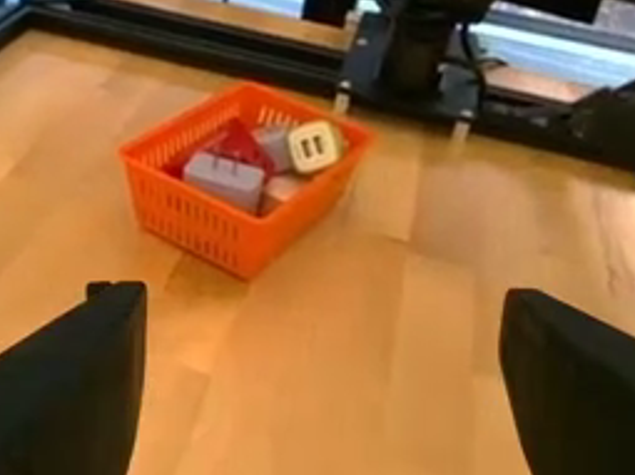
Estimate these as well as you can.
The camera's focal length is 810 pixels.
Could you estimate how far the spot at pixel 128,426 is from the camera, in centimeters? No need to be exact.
Estimated at 10 centimeters.
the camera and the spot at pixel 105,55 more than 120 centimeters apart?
no
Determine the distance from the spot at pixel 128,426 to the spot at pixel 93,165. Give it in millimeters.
Looks like 508 millimeters.
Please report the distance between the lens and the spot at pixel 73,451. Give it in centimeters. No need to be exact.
Roughly 8 centimeters.
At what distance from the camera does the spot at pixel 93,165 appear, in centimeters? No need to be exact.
I'd estimate 58 centimeters.
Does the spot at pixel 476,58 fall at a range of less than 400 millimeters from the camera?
no
